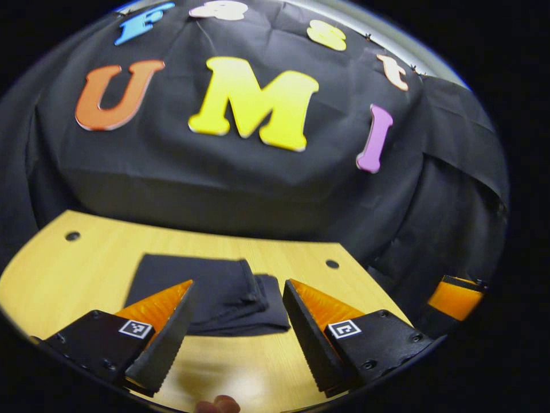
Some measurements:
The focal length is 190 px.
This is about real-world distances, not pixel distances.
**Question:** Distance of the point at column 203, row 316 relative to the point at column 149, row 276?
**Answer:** roughly 14.4cm

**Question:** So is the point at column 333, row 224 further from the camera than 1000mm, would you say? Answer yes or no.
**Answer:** No

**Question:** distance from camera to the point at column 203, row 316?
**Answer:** The depth is 24.2cm.

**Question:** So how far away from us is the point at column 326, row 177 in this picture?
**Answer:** It's roughly 54.8cm from the lens.

